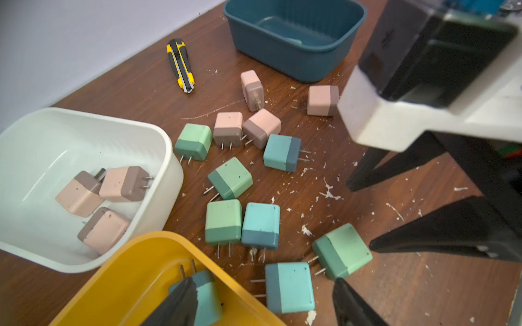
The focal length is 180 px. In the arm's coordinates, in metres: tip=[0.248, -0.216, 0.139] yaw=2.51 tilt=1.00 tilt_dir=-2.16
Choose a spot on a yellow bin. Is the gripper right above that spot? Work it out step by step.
Yellow bin: at (127, 285)
Going straight down, the gripper lands at: (267, 285)
Gap right in the picture ≈ -0.141 m
Gap up in the picture ≈ 0.001 m
Picture right, in the arm's axes = (cos(yaw), sin(yaw)) = (cos(2.51), sin(2.51)) = (-0.807, 0.590)
Picture up, in the arm's axes = (-sin(yaw), cos(yaw)) = (-0.590, -0.807)
Move = gap right × picture right + gap up × picture up = -0.141 × (-0.807, 0.590) + 0.001 × (-0.590, -0.807) = (0.113, -0.084) m
New position = tip + move = (0.248, -0.216) + (0.113, -0.084) = (0.361, -0.300) m
Distance to move = √(0.113² + (-0.084)²) = 0.141 m
Lined up (within 0.02 m)? 0.141 ≥ 0.02, so no
